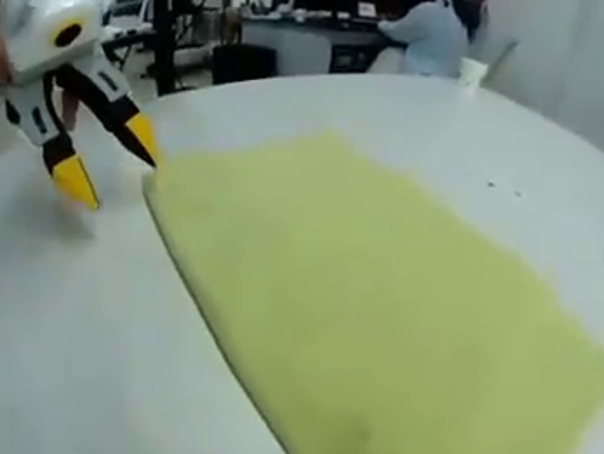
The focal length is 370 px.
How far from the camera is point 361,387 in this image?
0.530 feet

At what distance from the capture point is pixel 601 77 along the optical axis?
1638 mm

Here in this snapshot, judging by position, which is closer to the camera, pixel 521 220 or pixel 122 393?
pixel 122 393

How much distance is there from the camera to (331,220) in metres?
0.278

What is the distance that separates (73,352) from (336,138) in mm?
348

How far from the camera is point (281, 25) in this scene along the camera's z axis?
223.1 centimetres

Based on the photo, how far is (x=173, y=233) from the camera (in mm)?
258

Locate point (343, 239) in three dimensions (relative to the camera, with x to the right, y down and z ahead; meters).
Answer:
(0.030, 0.009, 0.261)

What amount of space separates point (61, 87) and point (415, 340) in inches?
13.64

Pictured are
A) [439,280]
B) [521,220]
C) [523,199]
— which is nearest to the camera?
[439,280]

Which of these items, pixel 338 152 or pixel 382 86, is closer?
pixel 338 152

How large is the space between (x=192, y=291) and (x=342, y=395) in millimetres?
113

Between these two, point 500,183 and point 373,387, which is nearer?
point 373,387

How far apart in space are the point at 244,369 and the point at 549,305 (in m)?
0.215

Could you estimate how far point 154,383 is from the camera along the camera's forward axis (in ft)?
0.542

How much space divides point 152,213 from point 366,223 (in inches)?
6.82

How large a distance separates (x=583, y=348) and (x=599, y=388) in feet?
0.109

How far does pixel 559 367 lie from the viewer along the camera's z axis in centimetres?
17.3

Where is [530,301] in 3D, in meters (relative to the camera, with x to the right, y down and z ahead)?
(0.160, 0.047, 0.220)

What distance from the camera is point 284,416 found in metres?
0.150

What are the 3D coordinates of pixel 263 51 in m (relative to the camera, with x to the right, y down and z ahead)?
(-0.290, -1.246, 2.375)

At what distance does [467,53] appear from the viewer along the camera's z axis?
1823 millimetres

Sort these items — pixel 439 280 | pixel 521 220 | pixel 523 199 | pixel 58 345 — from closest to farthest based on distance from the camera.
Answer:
pixel 58 345
pixel 439 280
pixel 521 220
pixel 523 199
